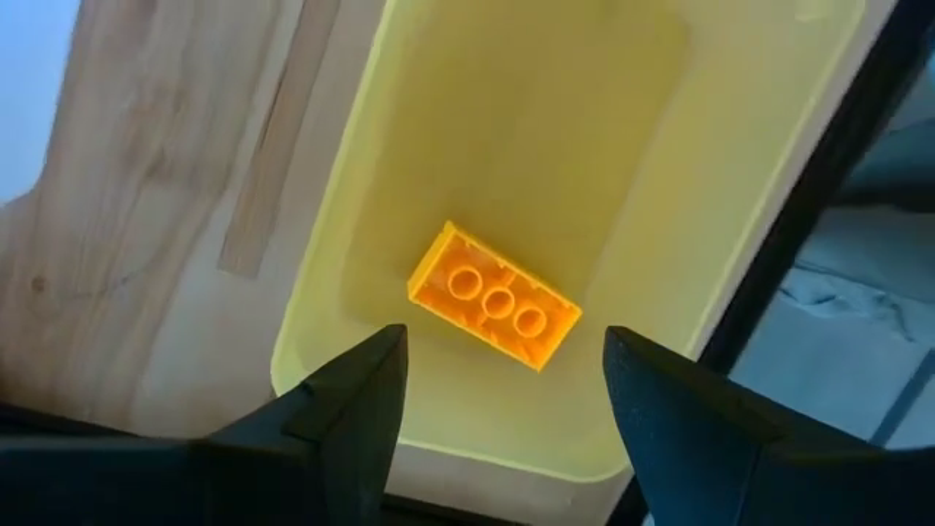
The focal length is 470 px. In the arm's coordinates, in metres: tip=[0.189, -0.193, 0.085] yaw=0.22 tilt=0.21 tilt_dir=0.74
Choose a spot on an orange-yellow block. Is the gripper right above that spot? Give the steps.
Orange-yellow block: pixel (469, 285)
Spot straight below the gripper: (460, 269)
Gap right in the image ≈ 0.003 m
Gap up in the image ≈ -0.008 m
Image right, in the arm's axes = (cos(yaw), sin(yaw)) = (cos(0.22), sin(0.22)) = (0.976, 0.218)
Image up, in the arm's axes = (-sin(yaw), cos(yaw)) = (-0.218, 0.976)
Move = gap right · image right + gap up · image up = 0.003 · (0.976, 0.218) + (-0.008) · (-0.218, 0.976) = (0.005, -0.007) m
Target = tip + move = (0.189, -0.193) + (0.005, -0.007) = (0.194, -0.200) m
Distance to move = √(0.005² + (-0.007)²) = 0.009 m
Lined up (within 0.02 m)? 0.009 < 0.02, so yes
